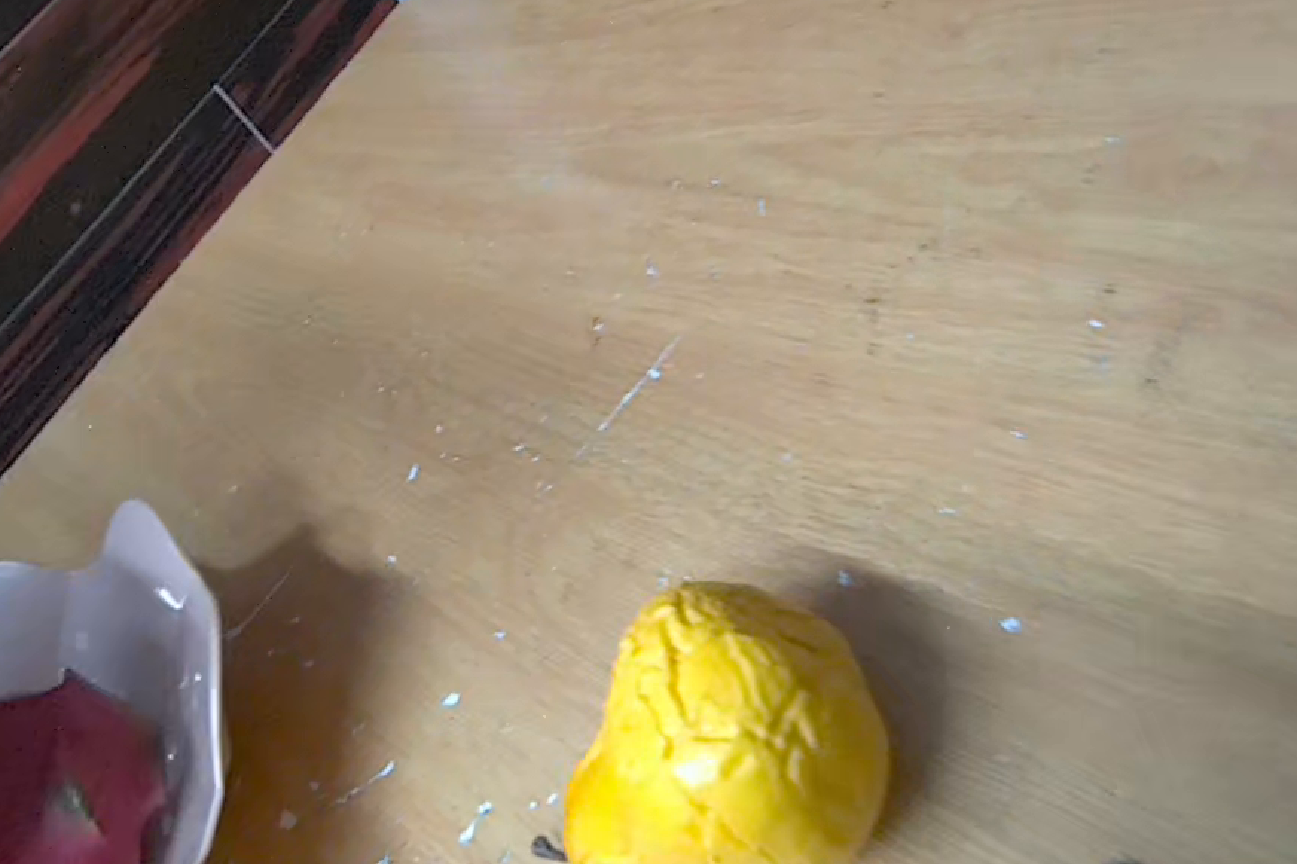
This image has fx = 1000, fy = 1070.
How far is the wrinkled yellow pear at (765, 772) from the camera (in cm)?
21.3
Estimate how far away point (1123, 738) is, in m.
0.224
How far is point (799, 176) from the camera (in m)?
0.398
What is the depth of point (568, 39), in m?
0.575
